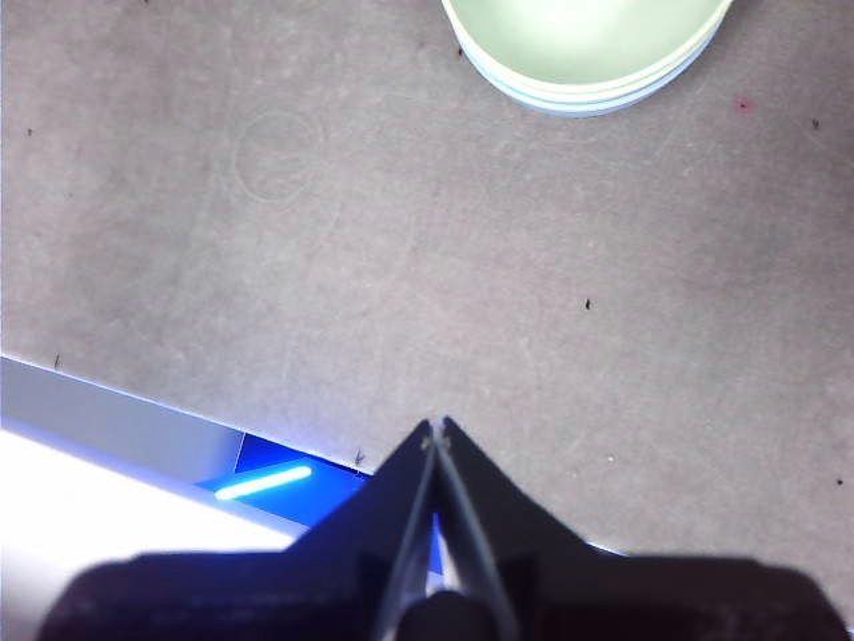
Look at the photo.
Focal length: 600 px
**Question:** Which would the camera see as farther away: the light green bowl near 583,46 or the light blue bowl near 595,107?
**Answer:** the light green bowl

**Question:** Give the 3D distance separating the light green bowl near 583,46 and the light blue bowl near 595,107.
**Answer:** 7 cm

